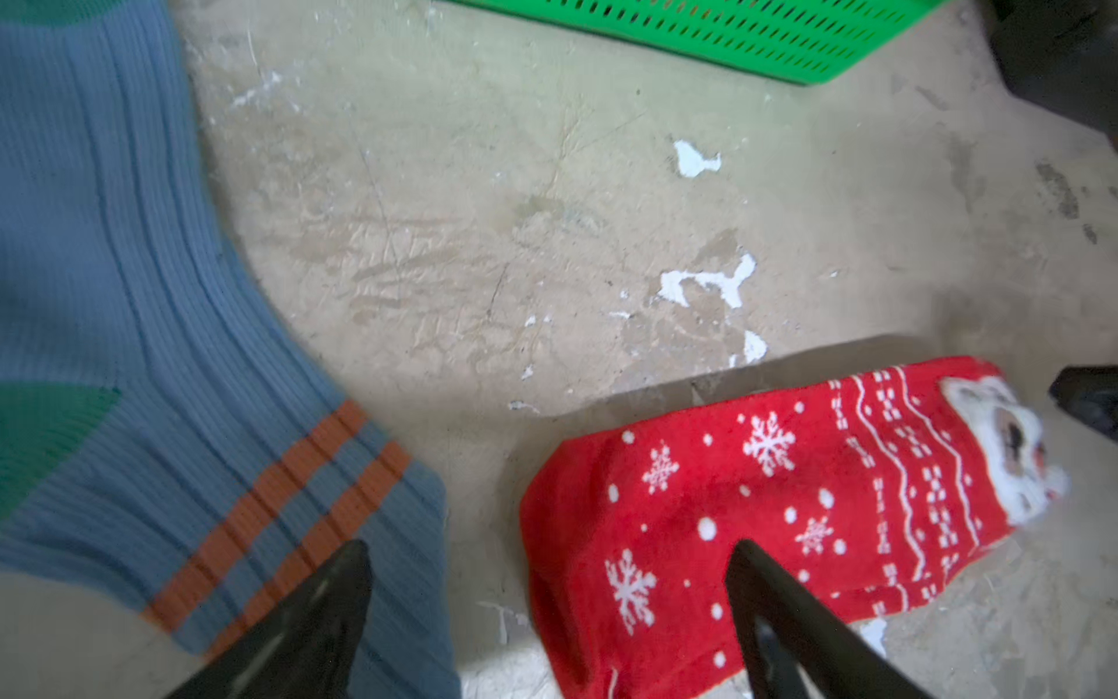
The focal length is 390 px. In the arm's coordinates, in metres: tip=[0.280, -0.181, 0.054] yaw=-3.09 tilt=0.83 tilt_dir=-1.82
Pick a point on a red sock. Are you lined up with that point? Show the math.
Red sock: pixel (786, 514)
Where the gripper would land if it went straight down: (516, 540)
Error right in the image ≈ 0.099 m
Error up in the image ≈ 0.006 m
Image right, in the arm's axes = (cos(yaw), sin(yaw)) = (cos(-3.09), sin(-3.09)) = (-0.999, -0.052)
Image up, in the arm's axes = (-sin(yaw), cos(yaw)) = (0.052, -0.999)
Move = error right × image right + error up × image up = 0.099 × (-0.999, -0.052) + 0.006 × (0.052, -0.999) = (-0.099, -0.011) m
Target = tip + move = (0.280, -0.181) + (-0.099, -0.011) = (0.181, -0.192) m
Distance to move = √((-0.099)² + (-0.011)²) = 0.100 m
Lined up (within 0.02 m)? 0.100 ≥ 0.02, so no
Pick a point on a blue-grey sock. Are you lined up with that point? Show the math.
Blue-grey sock: pixel (152, 363)
Where the gripper would land if it went straight down: (516, 540)
Error right in the image ≈ -0.109 m
Error up in the image ≈ 0.049 m
Image right, in the arm's axes = (cos(yaw), sin(yaw)) = (cos(-3.09), sin(-3.09)) = (-0.999, -0.052)
Image up, in the arm's axes = (-sin(yaw), cos(yaw)) = (0.052, -0.999)
Move = error right × image right + error up × image up = -0.109 × (-0.999, -0.052) + 0.049 × (0.052, -0.999) = (0.111, -0.043) m
Target = tip + move = (0.280, -0.181) + (0.111, -0.043) = (0.391, -0.224) m
Distance to move = √(0.111² + (-0.043)²) = 0.119 m
Lined up (within 0.02 m)? 0.119 ≥ 0.02, so no
